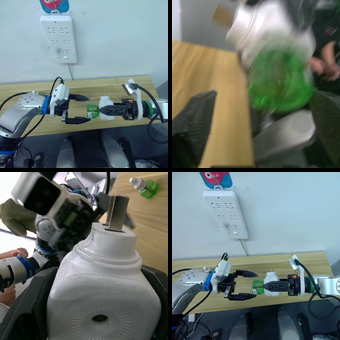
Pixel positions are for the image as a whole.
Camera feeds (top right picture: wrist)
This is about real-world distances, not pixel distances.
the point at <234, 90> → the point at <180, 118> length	297 mm
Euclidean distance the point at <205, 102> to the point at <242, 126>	222 mm
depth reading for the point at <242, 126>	287 mm
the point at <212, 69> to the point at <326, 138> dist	371 mm
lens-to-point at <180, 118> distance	62 mm
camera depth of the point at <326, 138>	78 mm
